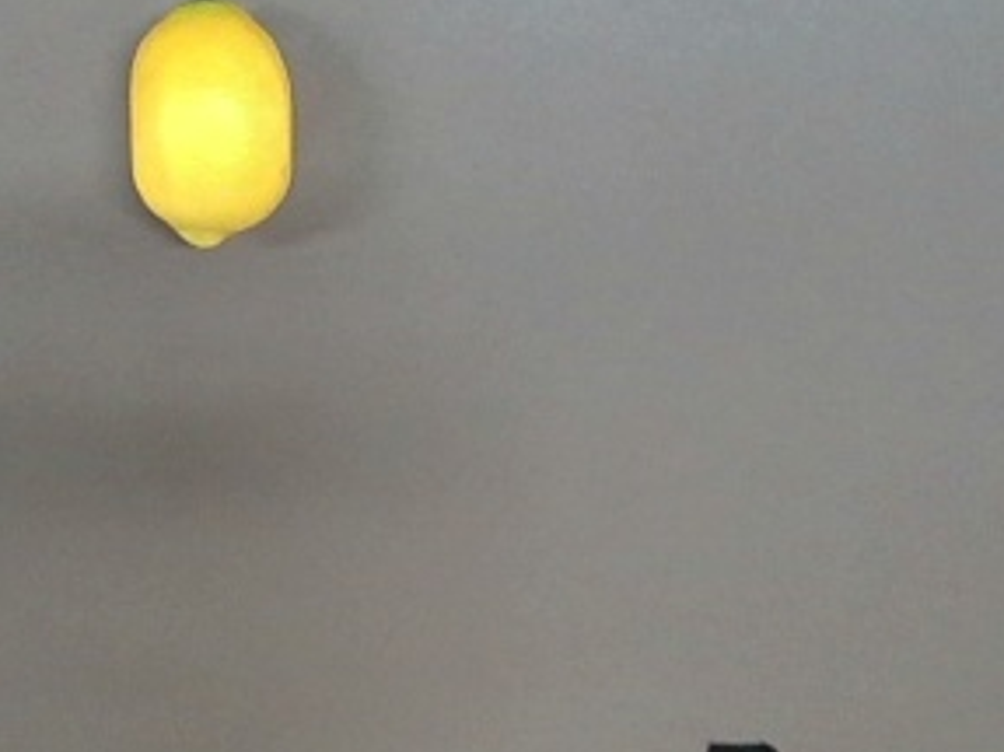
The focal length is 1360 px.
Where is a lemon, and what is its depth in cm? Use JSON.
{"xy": [215, 99], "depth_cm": 47.8}
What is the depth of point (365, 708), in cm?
58.3
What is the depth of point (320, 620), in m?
0.58
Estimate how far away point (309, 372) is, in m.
0.56
